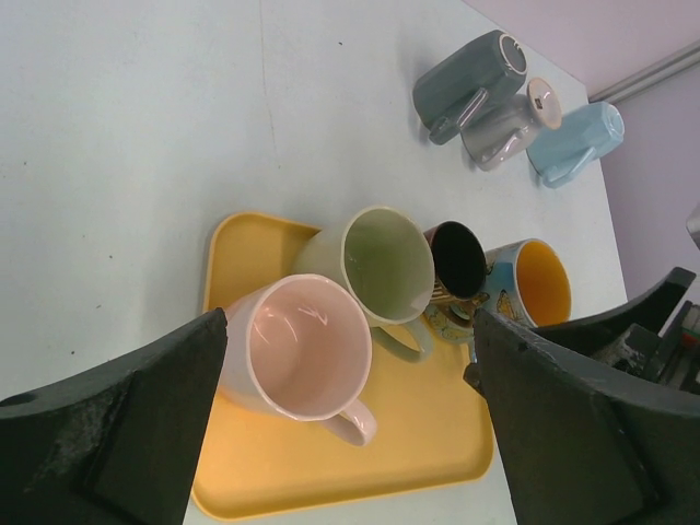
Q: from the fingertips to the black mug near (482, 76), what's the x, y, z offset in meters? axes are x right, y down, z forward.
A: (0.137, -0.216, 0.294)
